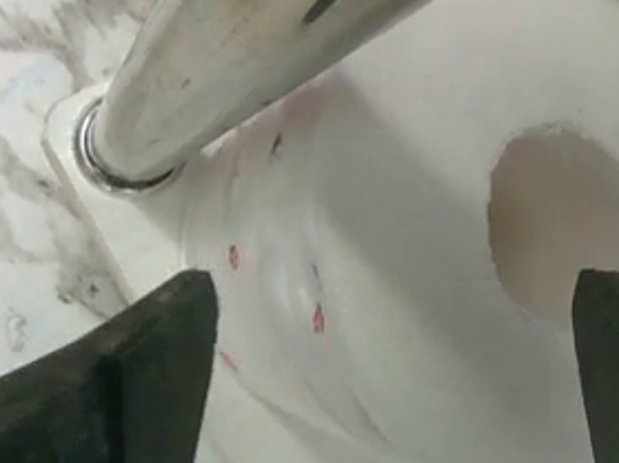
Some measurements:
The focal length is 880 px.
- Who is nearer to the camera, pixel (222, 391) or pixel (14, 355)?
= pixel (222, 391)
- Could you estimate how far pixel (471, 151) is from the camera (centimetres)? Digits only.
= 15.9
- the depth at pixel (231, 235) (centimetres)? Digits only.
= 20.6
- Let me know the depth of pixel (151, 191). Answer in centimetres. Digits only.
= 25.5
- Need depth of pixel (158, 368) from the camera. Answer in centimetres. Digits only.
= 12.2
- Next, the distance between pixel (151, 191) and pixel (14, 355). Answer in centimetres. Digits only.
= 8.8
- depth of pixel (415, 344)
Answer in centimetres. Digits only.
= 15.8
